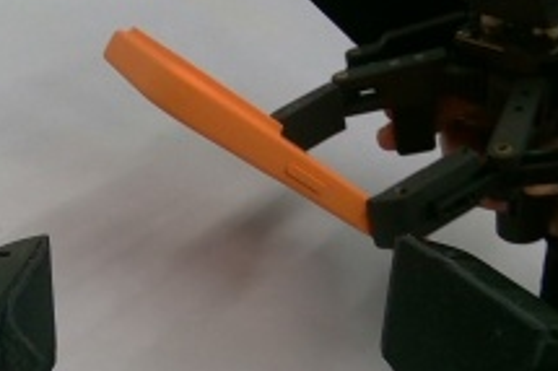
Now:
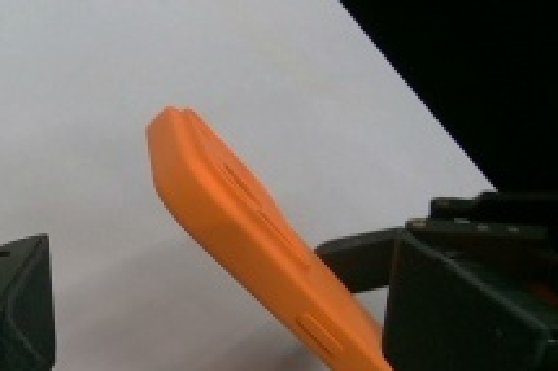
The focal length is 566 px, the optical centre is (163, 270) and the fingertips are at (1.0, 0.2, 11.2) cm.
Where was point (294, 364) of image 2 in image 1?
[268, 225]
